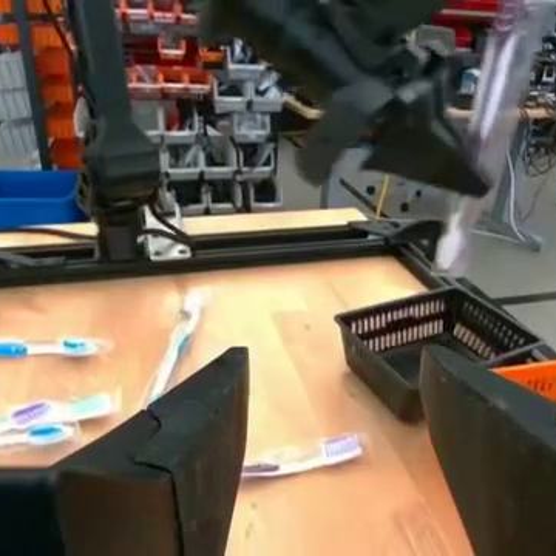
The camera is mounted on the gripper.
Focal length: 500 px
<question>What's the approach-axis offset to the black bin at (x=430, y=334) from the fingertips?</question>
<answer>36.6 centimeters</answer>
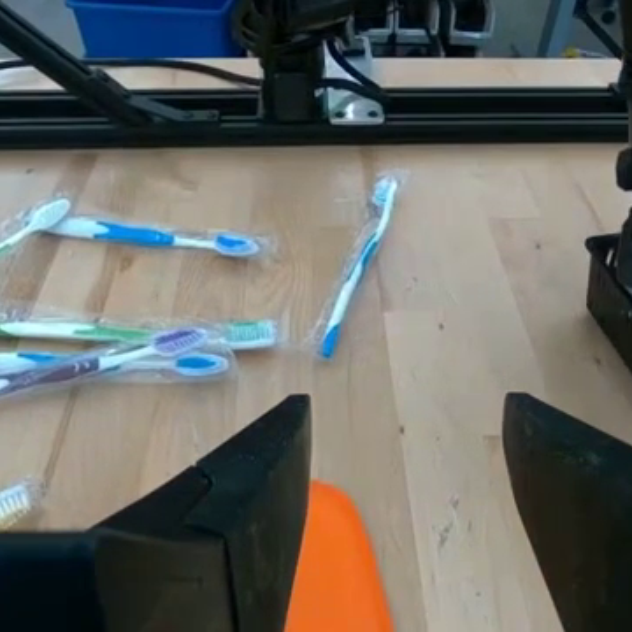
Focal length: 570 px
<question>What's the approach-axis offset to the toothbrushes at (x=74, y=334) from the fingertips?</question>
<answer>23.1 centimeters</answer>
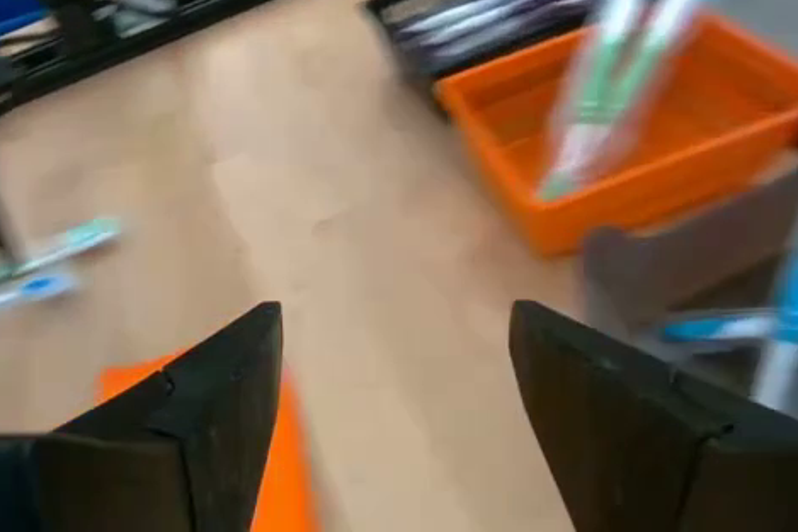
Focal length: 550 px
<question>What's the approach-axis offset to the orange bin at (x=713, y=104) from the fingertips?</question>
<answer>21.5 centimeters</answer>
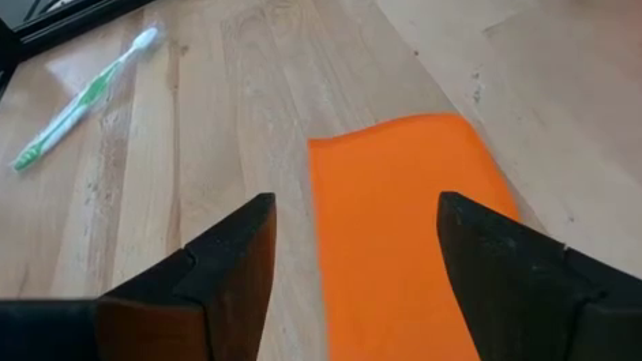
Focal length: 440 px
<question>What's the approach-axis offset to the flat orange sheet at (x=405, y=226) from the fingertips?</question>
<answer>9.6 centimeters</answer>
